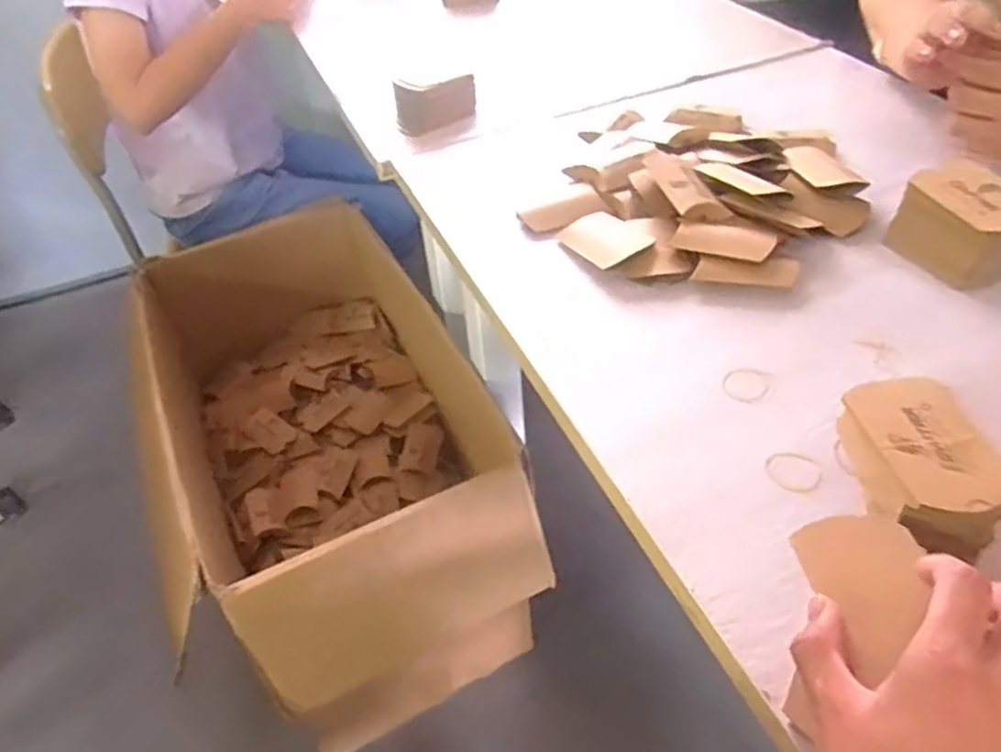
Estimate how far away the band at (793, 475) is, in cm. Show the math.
Opposite edges: (764, 462), (820, 481)
Actual size ≈ 3.8 cm
Apparent size = √((820 - 764)² + (481 - 462)²) = 59 px
Focal length ≈ 730 px
Distance = focal length · actual size / apparent size = 730 · 3.8 / 59 = 47.0 cm
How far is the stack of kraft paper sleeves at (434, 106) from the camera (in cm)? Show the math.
Opposite edges: (395, 106), (475, 106)
Actual size ≈ 9.2 cm
Apparent size = 475 - 395 = 80 px
Distance = focal length · actual size / apparent size = 730 · 9.2 / 80 = 83.9 cm
